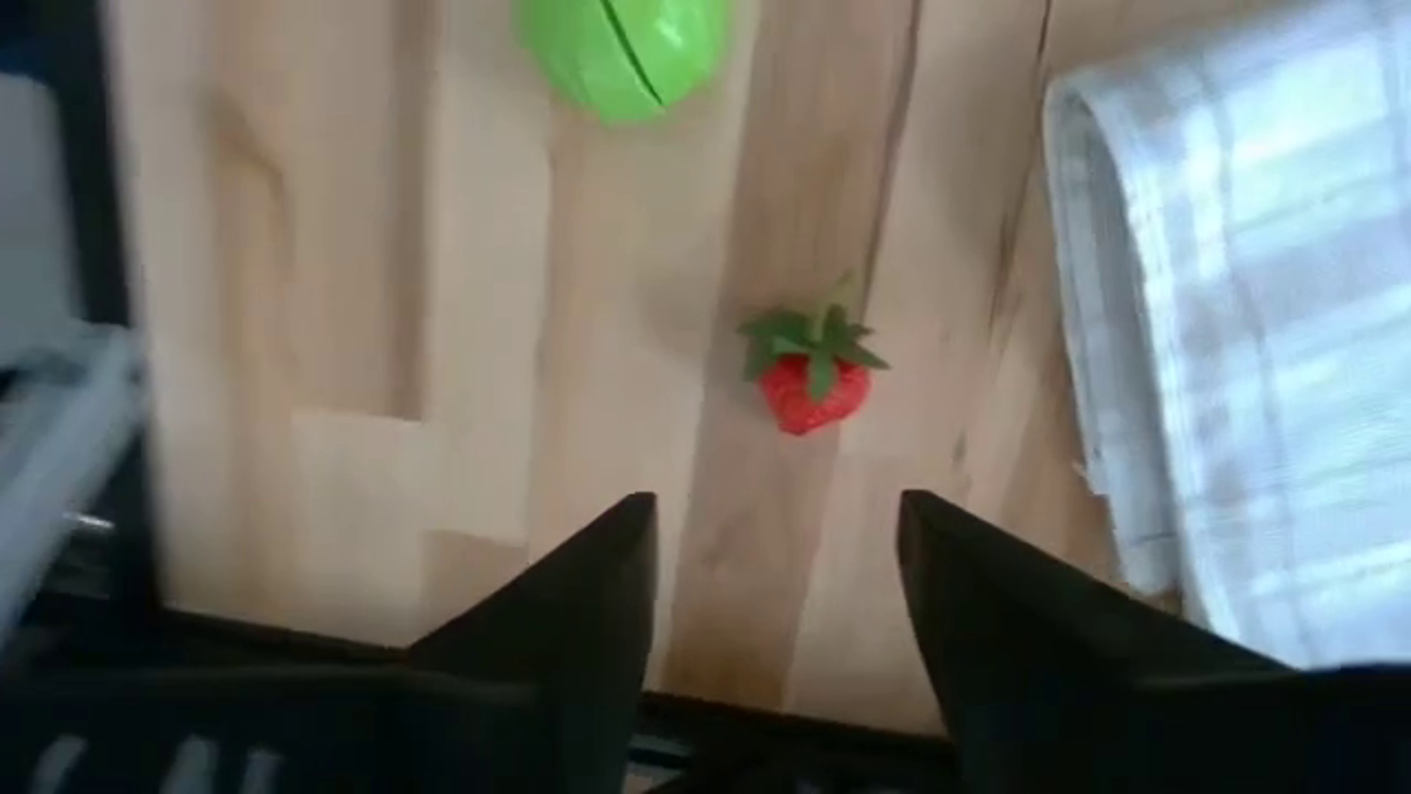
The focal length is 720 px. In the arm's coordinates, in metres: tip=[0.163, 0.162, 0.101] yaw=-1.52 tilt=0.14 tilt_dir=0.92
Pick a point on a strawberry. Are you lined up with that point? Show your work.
Strawberry: at (814, 378)
Going straight down, the gripper lands at: (794, 385)
Gap right in the picture ≈ 0.005 m
Gap up in the picture ≈ 0.002 m
Picture right, in the arm's axes = (cos(yaw), sin(yaw)) = (cos(-1.52), sin(-1.52)) = (0.051, -0.999)
Picture up, in the arm's axes = (-sin(yaw), cos(yaw)) = (0.999, 0.051)
Move = gap right × picture right + gap up × picture up = 0.005 × (0.051, -0.999) + 0.002 × (0.999, 0.051) = (0.002, -0.005) m
New position = tip + move = (0.163, 0.162) + (0.002, -0.005) = (0.165, 0.157) m
Length of the move = √(0.002² + (-0.005)²) = 0.005 m
Lined up (within 0.02 m)? 0.005 < 0.02, so yes
